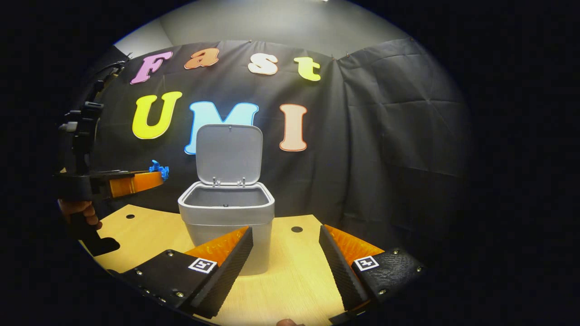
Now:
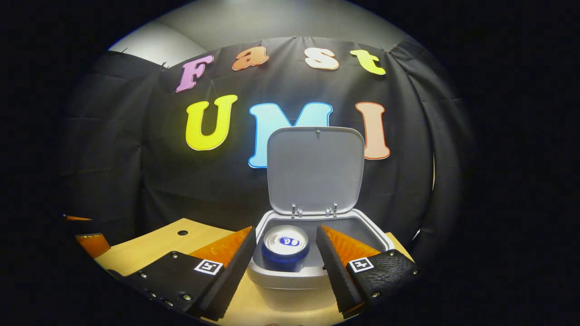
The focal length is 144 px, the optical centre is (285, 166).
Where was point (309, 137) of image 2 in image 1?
[224, 132]
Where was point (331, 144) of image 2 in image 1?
[238, 138]
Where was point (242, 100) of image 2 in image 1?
[186, 97]
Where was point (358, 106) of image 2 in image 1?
[282, 107]
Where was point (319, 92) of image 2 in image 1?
[251, 93]
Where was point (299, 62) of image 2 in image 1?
[243, 66]
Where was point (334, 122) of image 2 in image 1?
[258, 120]
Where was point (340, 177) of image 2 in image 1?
[244, 160]
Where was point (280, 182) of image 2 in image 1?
[204, 163]
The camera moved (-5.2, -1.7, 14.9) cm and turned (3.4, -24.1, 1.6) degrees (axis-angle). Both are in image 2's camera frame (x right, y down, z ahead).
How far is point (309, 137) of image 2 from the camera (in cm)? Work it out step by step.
Match in image 1: (224, 132)
Lens distortion: too large to triangulate
Depth by eye ≈ 25.5 cm
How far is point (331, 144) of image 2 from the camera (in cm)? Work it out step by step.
Match in image 1: (238, 138)
Lens distortion: too large to triangulate
Depth by eye ≈ 25.8 cm
